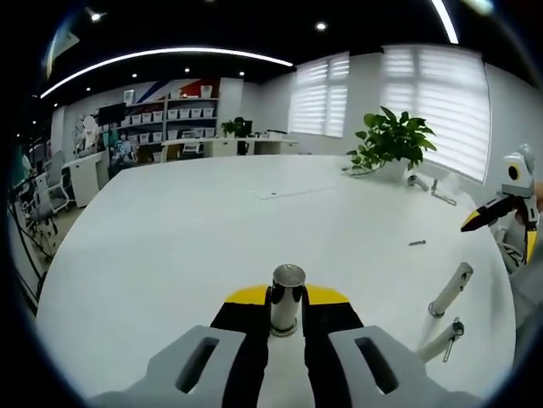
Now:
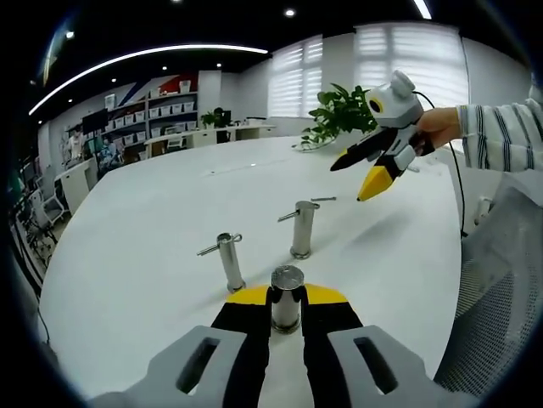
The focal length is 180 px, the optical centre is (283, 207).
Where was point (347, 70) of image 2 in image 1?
[373, 90]
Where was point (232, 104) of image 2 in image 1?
[253, 114]
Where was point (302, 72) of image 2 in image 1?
[326, 89]
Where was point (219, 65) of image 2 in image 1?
[242, 73]
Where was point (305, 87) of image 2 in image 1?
[329, 104]
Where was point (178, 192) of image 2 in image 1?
[240, 220]
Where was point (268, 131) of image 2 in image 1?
[290, 146]
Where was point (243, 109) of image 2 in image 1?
[264, 121]
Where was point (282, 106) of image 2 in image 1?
[305, 122]
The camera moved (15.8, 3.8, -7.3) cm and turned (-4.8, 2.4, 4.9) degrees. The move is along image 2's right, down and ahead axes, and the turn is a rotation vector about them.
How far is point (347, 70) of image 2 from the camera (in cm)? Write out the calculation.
In image 1: (373, 90)
Lens distortion: too large to triangulate
Depth: about 211.1 cm
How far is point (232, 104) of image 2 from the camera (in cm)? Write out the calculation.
In image 1: (253, 114)
Lens distortion: too large to triangulate
Depth: about 476.8 cm
